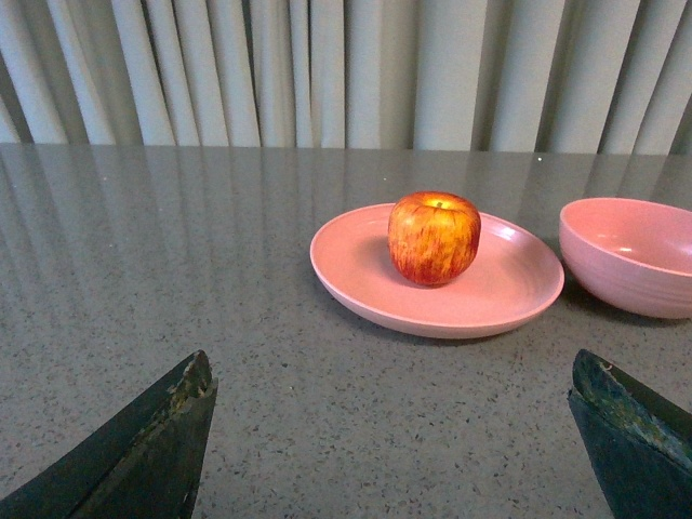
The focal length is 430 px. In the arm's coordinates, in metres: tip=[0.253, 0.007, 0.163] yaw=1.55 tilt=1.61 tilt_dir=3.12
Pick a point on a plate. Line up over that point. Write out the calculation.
Plate: pixel (513, 281)
Where the gripper would land: below the image
Offset right in the image ~ 0.129 m
Offset up in the image ~ 0.217 m
Image right, in the arm's axes = (cos(yaw), sin(yaw)) = (cos(1.55), sin(1.55)) = (0.021, 1.000)
Image up, in the arm's axes = (-sin(yaw), cos(yaw)) = (-1.000, 0.021)
Move = offset right * image right + offset up * image up = 0.129 * (0.021, 1.000) + 0.217 * (-1.000, 0.021) = (-0.214, 0.134) m
Target = tip + move = (0.253, 0.007) + (-0.214, 0.134) = (0.039, 0.141) m
Length of the move = sqrt((-0.214)**2 + 0.134**2) = 0.252 m
Lined up before the move (within 0.02 m)? 0.252 >= 0.02, so no
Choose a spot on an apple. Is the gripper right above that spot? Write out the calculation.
Apple: pixel (434, 233)
Where the gripper would land: below the image
Offset right in the image ~ 0.055 m
Offset up in the image ~ 0.195 m
Image right, in the arm's axes = (cos(yaw), sin(yaw)) = (cos(1.55), sin(1.55)) = (0.021, 1.000)
Image up, in the arm's axes = (-sin(yaw), cos(yaw)) = (-1.000, 0.021)
Move = offset right * image right + offset up * image up = 0.055 * (0.021, 1.000) + 0.195 * (-1.000, 0.021) = (-0.194, 0.059) m
Target = tip + move = (0.253, 0.007) + (-0.194, 0.059) = (0.059, 0.066) m
Length of the move = sqrt((-0.194)**2 + 0.059**2) = 0.203 m
Lined up (within 0.02 m)? 0.203 >= 0.02, so no
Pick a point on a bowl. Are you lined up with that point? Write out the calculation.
Bowl: pixel (638, 243)
Where the gripper would land: below the image
Offset right in the image ~ 0.249 m
Offset up in the image ~ 0.256 m
Image right, in the arm's axes = (cos(yaw), sin(yaw)) = (cos(1.55), sin(1.55)) = (0.021, 1.000)
Image up, in the arm's axes = (-sin(yaw), cos(yaw)) = (-1.000, 0.021)
Move = offset right * image right + offset up * image up = 0.249 * (0.021, 1.000) + 0.256 * (-1.000, 0.021) = (-0.251, 0.254) m
Target = tip + move = (0.253, 0.007) + (-0.251, 0.254) = (0.002, 0.261) m
Length of the move = sqrt((-0.251)**2 + 0.254**2) = 0.357 m
Lined up (within 0.02 m)? 0.357 >= 0.02, so no
